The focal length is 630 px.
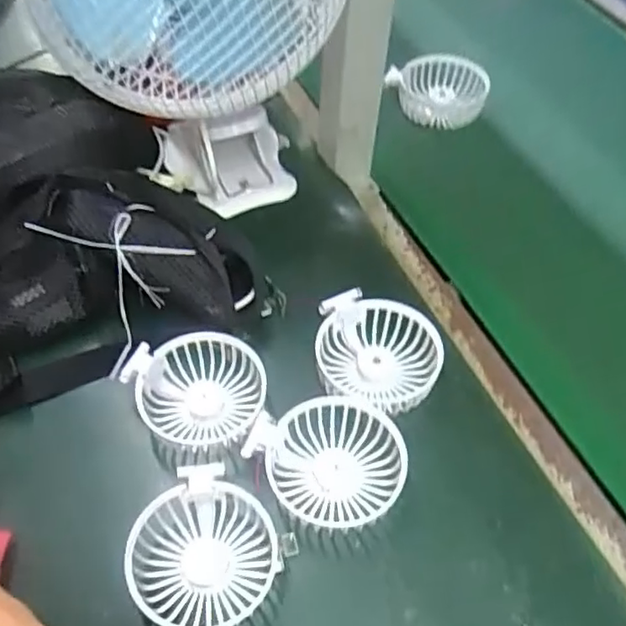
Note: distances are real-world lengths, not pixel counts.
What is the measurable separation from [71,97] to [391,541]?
45.9cm

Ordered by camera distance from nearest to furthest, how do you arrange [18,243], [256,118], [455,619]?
[455,619] → [18,243] → [256,118]

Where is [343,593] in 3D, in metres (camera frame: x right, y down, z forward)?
(0.019, 0.174, 0.374)

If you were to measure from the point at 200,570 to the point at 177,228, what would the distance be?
0.777 feet

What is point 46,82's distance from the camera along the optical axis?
553 mm

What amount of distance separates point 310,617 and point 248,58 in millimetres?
358

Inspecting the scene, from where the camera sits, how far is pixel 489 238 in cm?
65.7

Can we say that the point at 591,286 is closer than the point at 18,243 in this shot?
No

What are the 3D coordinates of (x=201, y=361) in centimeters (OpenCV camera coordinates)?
(-8.3, 3.7, 46.0)

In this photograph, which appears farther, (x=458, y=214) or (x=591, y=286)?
(x=458, y=214)

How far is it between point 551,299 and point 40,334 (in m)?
0.457

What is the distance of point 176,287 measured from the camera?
46.1 centimetres

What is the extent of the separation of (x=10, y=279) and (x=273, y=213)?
9.16 inches

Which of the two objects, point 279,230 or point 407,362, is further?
point 279,230

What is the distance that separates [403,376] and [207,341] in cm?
14.6

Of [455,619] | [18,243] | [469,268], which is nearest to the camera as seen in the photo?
[455,619]

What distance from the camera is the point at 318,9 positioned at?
1.400 feet

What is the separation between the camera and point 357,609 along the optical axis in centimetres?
36.8

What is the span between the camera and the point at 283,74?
47.2cm

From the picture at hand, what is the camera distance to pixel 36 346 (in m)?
0.471

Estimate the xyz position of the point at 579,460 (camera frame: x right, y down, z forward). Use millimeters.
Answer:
(185, 103, 437)

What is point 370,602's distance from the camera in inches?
14.59

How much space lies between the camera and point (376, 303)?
0.475 metres
